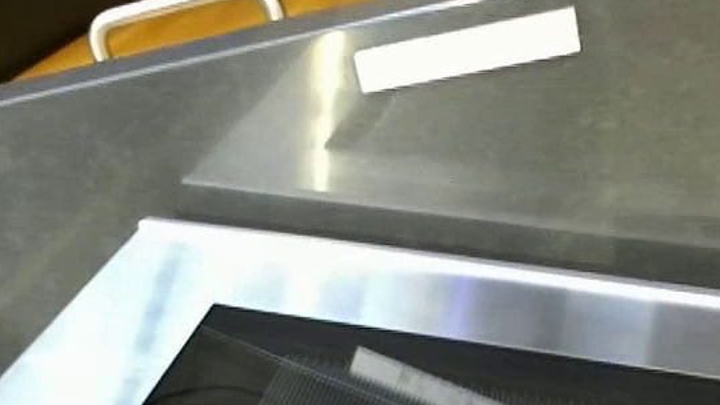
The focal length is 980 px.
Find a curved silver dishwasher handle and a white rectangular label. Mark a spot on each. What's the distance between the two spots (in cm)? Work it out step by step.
Curved silver dishwasher handle: pixel (159, 8), depth ~ 48.6 cm
White rectangular label: pixel (479, 48), depth ~ 33.7 cm
Offset in the image plane ~ 14.9 cm
Depth offset = 48.6 - 33.7 = 14.9 cm
Distance = sqrt(offset in the image plane**2 + depth offset**2) = sqrt(14.9**2 + 14.9**2) = 21.1 cm
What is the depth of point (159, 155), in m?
0.397
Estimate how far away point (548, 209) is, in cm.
36.0
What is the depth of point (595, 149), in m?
0.344
